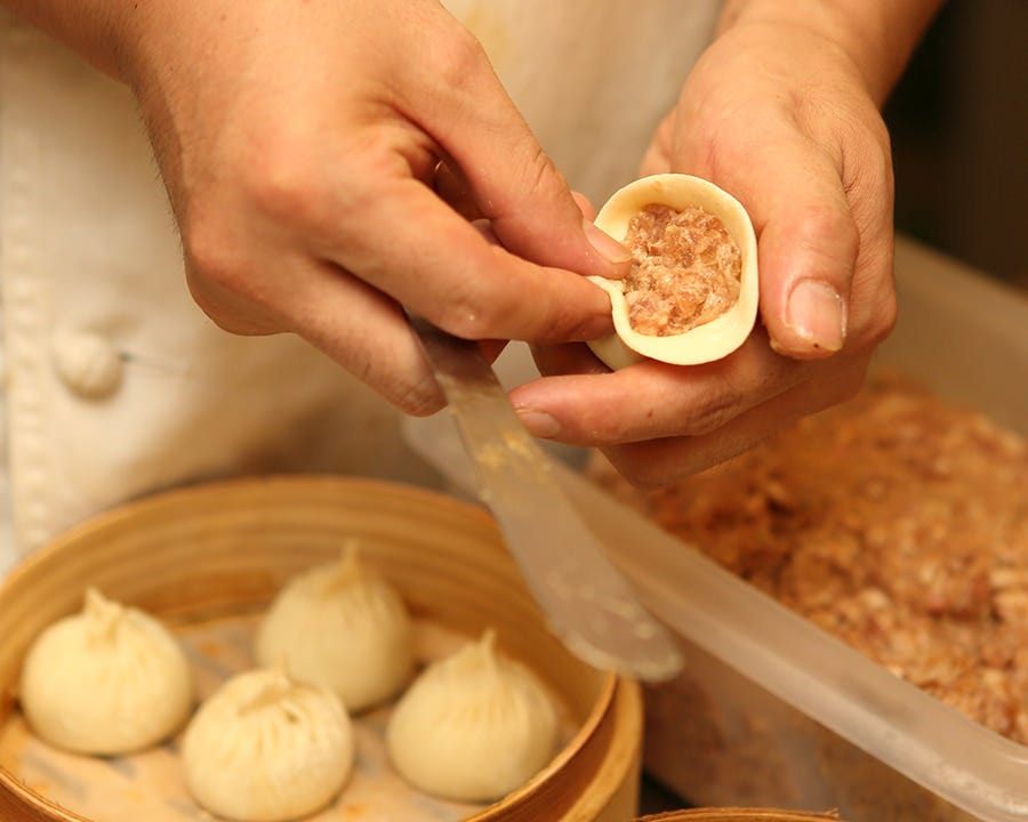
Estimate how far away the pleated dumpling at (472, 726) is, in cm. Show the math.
Edges: (411, 785), (532, 673)
True span ≈ 4.5 cm
Span in the image = √((532 - 411)² + (785 - 673)²) = 165 px
Focal length ≈ 1930 px
Depth = focal length × true span / span in the image = 1930 × 4.5 / 165 = 52.6 cm
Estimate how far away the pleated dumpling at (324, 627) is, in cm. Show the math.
Edges: (290, 581), (389, 699)
True span ≈ 4.4 cm
Span in the image = √((389 - 290)² + (699 - 581)²) = 154 px
Depth = focal length × true span / span in the image = 1930 × 4.4 / 154 = 55.1 cm
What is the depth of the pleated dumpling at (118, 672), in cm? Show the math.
Edges: (19, 677), (194, 677)
True span ≈ 4.8 cm
Span in the image = 194 - 19 = 175 px
Depth = focal length × true span / span in the image = 1930 × 4.8 / 175 = 52.9 cm
